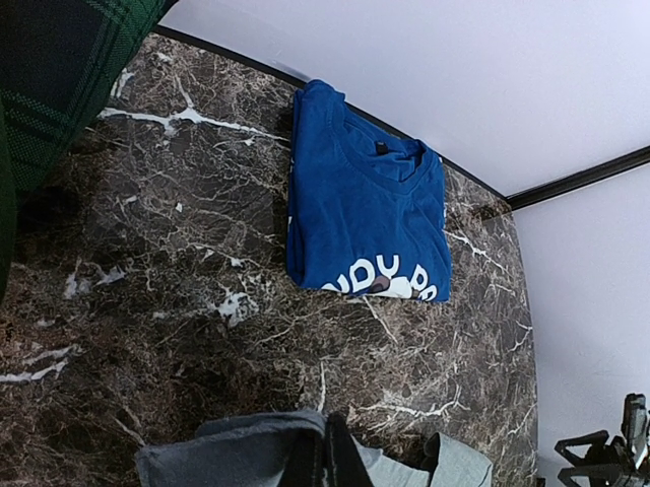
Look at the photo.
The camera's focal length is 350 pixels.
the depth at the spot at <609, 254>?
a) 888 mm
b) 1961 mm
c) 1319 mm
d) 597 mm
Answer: d) 597 mm
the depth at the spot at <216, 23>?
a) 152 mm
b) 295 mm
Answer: b) 295 mm
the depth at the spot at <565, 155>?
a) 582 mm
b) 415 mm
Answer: a) 582 mm
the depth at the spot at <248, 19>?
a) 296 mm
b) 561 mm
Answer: a) 296 mm
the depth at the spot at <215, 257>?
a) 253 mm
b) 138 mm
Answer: a) 253 mm
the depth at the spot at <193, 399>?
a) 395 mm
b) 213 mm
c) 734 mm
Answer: b) 213 mm
